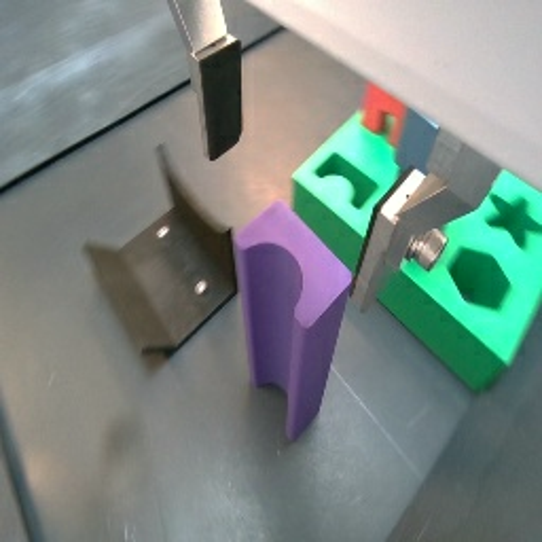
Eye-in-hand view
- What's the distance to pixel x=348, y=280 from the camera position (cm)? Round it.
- Pixel x=348, y=280 lies at roughly 17 cm from the camera.
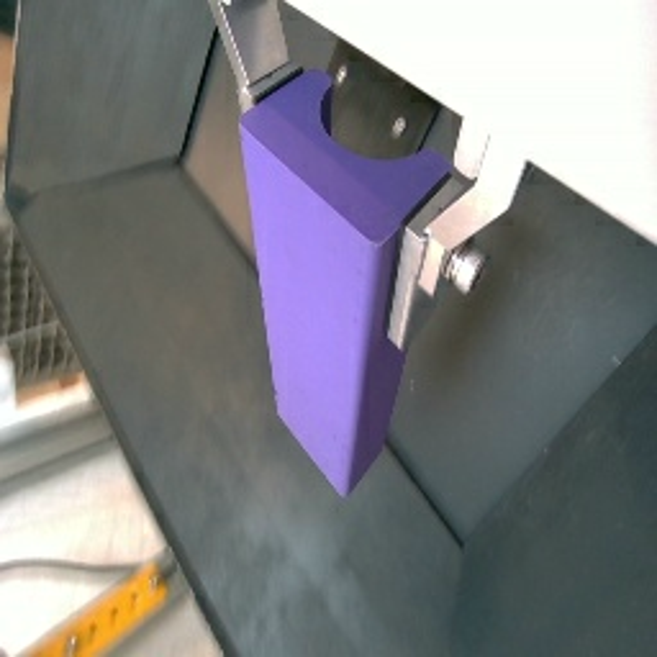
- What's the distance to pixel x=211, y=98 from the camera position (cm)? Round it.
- Pixel x=211, y=98 lies at roughly 51 cm from the camera.
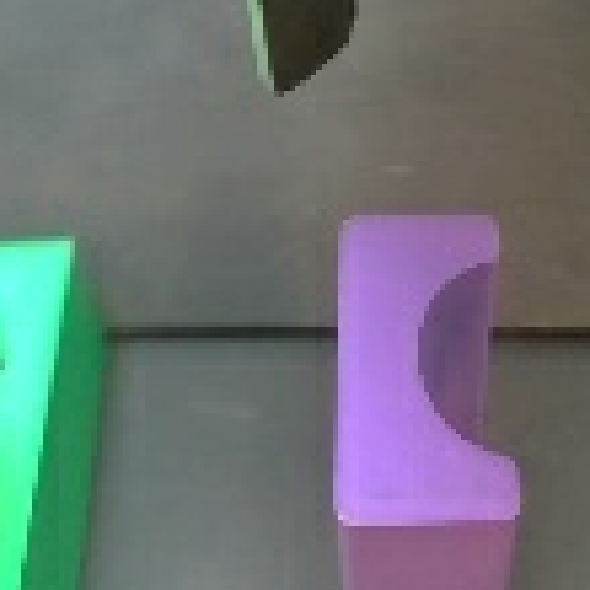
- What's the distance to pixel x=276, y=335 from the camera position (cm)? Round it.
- Pixel x=276, y=335 lies at roughly 37 cm from the camera.
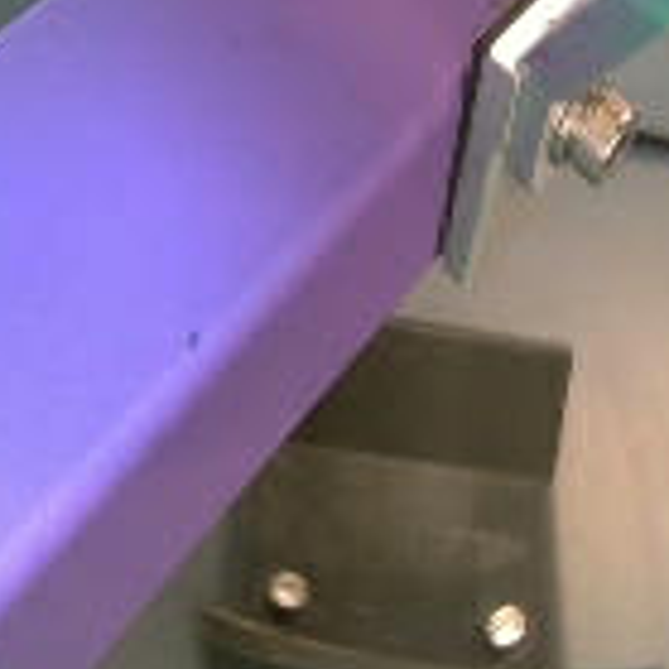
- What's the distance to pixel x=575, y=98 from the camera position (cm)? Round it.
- Pixel x=575, y=98 lies at roughly 11 cm from the camera.
